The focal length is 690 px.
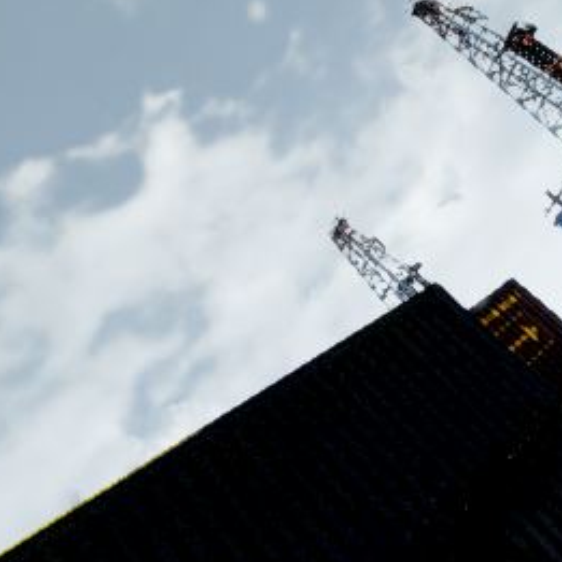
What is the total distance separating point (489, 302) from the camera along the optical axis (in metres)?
16.7

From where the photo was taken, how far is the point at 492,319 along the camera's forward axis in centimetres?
1628

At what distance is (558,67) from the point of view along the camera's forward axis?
53511 mm

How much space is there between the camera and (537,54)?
54408mm

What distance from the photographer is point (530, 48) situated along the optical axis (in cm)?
5463

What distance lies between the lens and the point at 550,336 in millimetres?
16519

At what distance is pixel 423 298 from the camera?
12.0 m

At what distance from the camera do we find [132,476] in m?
8.49
